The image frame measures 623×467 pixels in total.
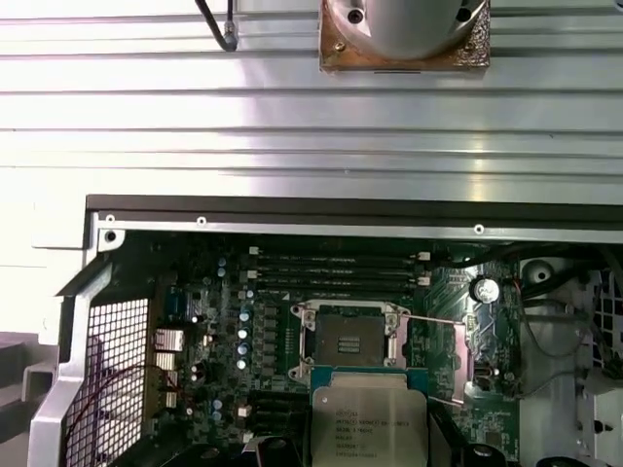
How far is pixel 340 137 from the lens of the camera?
364 mm

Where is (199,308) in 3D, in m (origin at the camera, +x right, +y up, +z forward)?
(-0.101, -0.062, 0.340)

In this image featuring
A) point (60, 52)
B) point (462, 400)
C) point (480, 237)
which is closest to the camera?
point (480, 237)

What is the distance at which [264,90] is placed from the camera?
372 millimetres

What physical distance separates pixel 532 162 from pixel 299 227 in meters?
0.267

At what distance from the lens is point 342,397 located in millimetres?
134

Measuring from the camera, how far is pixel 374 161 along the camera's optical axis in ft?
1.182

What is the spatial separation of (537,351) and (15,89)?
56.4 centimetres

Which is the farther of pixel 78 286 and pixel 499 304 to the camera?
pixel 499 304

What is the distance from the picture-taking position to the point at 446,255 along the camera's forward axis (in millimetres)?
320

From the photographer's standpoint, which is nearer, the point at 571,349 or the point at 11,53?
the point at 571,349

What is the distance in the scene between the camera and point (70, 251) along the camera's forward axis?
202 mm

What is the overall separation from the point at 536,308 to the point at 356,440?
273mm

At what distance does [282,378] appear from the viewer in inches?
12.98

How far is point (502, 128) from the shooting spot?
0.352 m

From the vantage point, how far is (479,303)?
323 mm

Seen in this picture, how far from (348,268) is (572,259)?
0.199m

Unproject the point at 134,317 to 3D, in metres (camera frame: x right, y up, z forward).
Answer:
(-0.134, -0.060, 0.288)

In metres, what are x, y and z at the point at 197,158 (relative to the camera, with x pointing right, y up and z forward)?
(-0.113, 0.078, 0.374)

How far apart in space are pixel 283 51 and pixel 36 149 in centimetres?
27.2

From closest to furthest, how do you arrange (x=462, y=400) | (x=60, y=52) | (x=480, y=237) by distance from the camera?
(x=480, y=237)
(x=462, y=400)
(x=60, y=52)

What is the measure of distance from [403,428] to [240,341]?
0.737ft
